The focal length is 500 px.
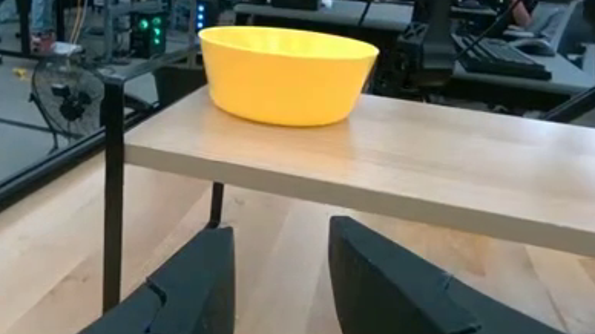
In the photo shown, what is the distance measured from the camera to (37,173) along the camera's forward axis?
482 millimetres

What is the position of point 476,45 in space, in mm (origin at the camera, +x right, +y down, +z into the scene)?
(413, -287, 1216)

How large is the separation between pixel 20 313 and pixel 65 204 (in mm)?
156

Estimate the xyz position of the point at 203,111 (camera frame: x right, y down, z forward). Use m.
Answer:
(-0.061, -0.036, 0.315)

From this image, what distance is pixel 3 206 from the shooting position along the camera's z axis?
430mm

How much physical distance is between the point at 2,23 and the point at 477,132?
176.53 inches

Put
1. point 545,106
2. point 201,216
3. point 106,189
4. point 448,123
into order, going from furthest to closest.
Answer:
1. point 545,106
2. point 201,216
3. point 448,123
4. point 106,189

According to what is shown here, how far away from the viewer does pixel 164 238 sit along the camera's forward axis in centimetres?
43.3

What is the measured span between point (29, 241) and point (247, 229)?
193 mm

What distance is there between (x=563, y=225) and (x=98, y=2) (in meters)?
3.522

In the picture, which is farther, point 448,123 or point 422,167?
point 448,123

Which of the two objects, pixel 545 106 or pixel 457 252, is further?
pixel 545 106

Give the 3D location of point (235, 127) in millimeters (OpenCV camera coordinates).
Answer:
(-38, -23, 292)

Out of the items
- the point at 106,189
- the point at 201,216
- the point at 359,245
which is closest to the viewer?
the point at 359,245

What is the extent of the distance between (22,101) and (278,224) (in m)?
3.068

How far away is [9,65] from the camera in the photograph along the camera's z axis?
3608 millimetres

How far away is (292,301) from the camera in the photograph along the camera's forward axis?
382 millimetres

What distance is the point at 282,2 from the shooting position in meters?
1.211

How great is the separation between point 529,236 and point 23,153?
8.432 ft

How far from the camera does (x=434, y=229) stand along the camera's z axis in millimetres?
526

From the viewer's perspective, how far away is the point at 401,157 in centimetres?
28.1

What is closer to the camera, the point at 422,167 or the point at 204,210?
the point at 422,167

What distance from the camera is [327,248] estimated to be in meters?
0.458
